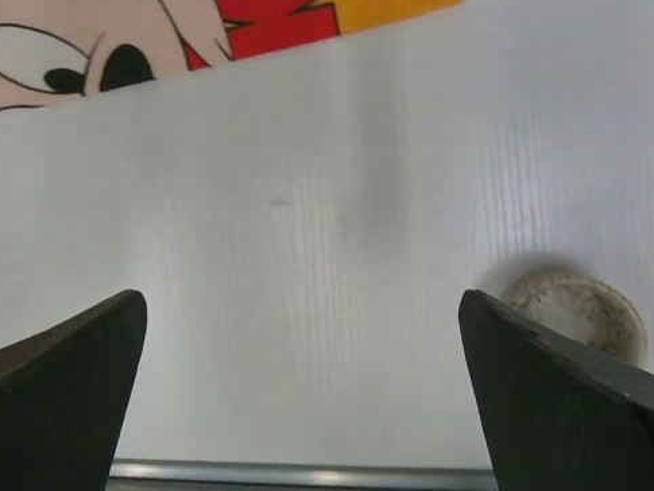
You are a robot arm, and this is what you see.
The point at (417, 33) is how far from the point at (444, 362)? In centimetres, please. 19.3
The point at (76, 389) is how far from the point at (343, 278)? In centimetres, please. 22.8
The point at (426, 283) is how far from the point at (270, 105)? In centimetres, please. 14.2
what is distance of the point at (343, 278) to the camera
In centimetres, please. 32.4
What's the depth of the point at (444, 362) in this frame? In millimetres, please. 323
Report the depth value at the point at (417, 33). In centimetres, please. 29.5
